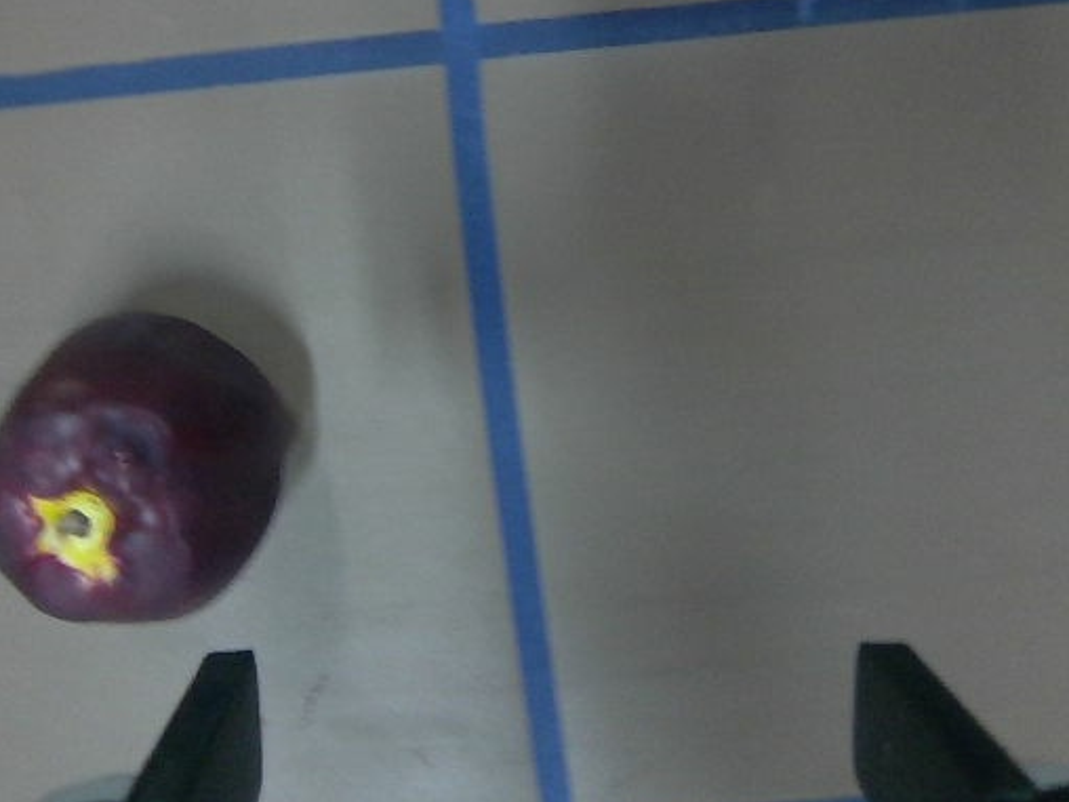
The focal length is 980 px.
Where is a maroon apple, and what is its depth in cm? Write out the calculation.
Location: (129, 472)
Edge pixels: (44, 609), (222, 341)
Size in pixels = √((222 - 44)² + (609 - 341)²) = 322 px
Real size ≈ 8.0 cm
Depth = focal length × real size / size in pixels = 980 × 8.0 / 322 = 24.3 cm
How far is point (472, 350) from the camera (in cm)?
29.1
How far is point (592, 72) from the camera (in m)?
0.279
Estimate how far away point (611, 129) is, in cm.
28.4
